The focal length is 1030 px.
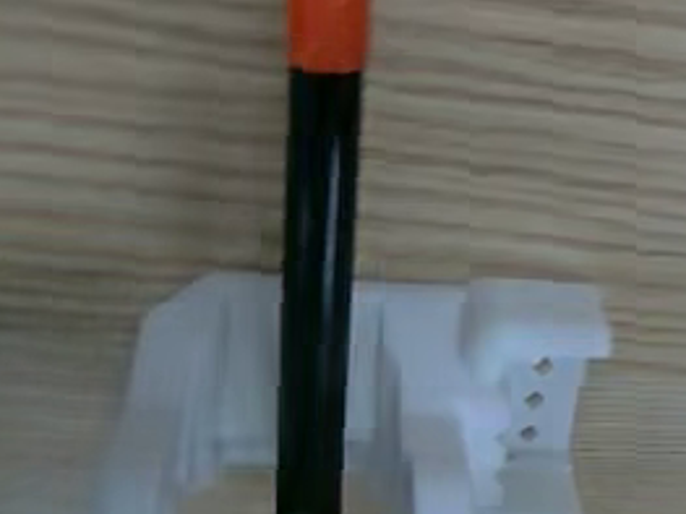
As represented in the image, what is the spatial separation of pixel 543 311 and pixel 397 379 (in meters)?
0.03

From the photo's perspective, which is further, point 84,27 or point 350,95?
point 84,27

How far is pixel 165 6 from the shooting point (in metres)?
0.18

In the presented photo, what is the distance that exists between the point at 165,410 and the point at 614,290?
0.09 metres

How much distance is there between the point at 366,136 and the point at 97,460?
8.9 centimetres

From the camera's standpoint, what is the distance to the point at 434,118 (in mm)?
185

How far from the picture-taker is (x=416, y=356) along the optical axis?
18.3 centimetres

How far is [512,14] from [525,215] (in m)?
0.04

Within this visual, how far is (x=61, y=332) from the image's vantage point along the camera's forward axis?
0.672ft

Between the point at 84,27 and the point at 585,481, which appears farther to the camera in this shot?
the point at 585,481

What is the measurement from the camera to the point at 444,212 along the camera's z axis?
194mm

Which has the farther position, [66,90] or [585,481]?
[585,481]

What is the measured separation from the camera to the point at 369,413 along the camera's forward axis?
0.610 feet

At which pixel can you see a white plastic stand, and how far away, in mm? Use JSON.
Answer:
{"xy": [199, 416], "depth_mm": 177}

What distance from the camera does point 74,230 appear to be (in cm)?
19.5

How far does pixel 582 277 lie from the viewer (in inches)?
7.87

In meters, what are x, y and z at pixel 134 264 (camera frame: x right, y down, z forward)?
(-0.038, 0.001, 0.198)

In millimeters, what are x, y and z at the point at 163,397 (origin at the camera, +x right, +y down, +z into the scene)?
(-29, 23, 173)
